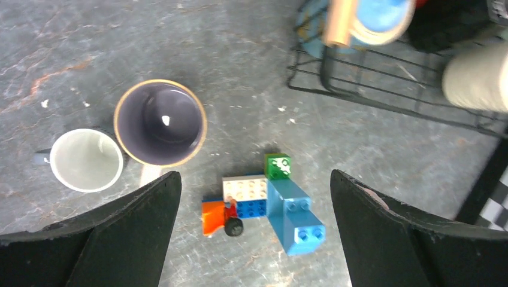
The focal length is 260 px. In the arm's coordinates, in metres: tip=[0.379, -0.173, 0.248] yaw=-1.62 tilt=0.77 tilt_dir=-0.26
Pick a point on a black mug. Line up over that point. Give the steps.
Black mug: at (159, 121)
Going straight down, the gripper lands at: (223, 135)
Error right in the picture ≈ -0.087 m
Error up in the picture ≈ 0.023 m
Picture right, in the arm's axes = (cos(yaw), sin(yaw)) = (cos(-1.62), sin(-1.62)) = (-0.049, -0.999)
Picture up, in the arm's axes = (-sin(yaw), cos(yaw)) = (0.999, -0.049)
Move = error right × picture right + error up × picture up = -0.087 × (-0.049, -0.999) + 0.023 × (0.999, -0.049) = (0.027, 0.086) m
New position = tip + move = (0.379, -0.173) + (0.027, 0.086) = (0.406, -0.087) m
Distance to move = √(0.027² + 0.086²) = 0.090 m
Lined up before moving (within 0.02 m)? 0.090 ≥ 0.02, so no
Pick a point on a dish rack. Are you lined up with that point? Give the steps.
Dish rack: at (385, 77)
Going straight down, the gripper lands at: (223, 135)
Error right in the picture ≈ 0.261 m
Error up in the picture ≈ 0.088 m
Picture right, in the arm's axes = (cos(yaw), sin(yaw)) = (cos(-1.62), sin(-1.62)) = (-0.049, -0.999)
Picture up, in the arm's axes = (-sin(yaw), cos(yaw)) = (0.999, -0.049)
Move = error right × picture right + error up × picture up = 0.261 × (-0.049, -0.999) + 0.088 × (0.999, -0.049) = (0.075, -0.265) m
New position = tip + move = (0.379, -0.173) + (0.075, -0.265) = (0.454, -0.438) m
Distance to move = √(0.075² + (-0.265)²) = 0.275 m
Lined up (within 0.02 m)? 0.275 ≥ 0.02, so no
